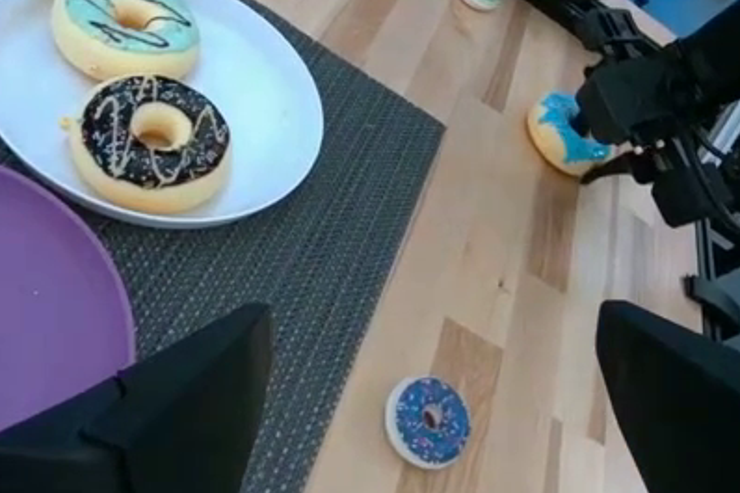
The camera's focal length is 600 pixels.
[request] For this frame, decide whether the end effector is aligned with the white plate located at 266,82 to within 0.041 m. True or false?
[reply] false
